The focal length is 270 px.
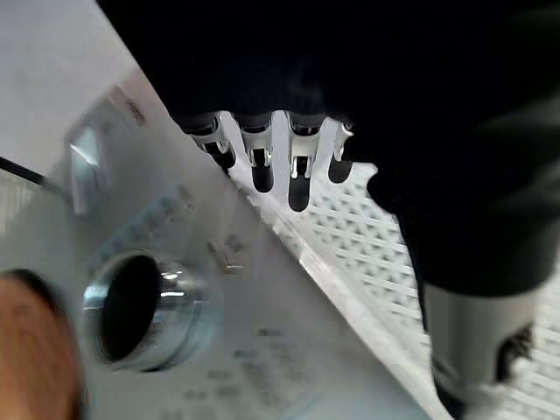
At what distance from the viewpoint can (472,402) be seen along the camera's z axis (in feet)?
0.206

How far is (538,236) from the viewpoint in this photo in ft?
0.152

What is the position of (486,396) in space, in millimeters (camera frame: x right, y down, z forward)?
(44, 38, 60)

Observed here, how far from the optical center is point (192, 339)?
12.7 centimetres

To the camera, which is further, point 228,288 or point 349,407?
point 228,288

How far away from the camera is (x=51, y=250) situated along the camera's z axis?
0.220 m

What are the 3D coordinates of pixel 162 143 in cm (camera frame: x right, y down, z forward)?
(-8.8, -5.9, 19.6)

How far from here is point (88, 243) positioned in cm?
19.4

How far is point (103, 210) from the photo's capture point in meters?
0.197

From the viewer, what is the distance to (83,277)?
7.28 inches

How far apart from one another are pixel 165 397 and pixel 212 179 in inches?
4.38

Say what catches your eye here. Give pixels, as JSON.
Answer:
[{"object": "chrome dial", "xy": [139, 306]}]

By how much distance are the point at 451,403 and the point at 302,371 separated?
50mm

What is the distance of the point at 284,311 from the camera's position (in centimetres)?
11.4

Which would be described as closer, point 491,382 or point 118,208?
point 491,382

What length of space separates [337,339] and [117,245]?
0.151m

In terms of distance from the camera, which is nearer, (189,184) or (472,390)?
(472,390)

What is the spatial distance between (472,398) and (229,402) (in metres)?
0.085
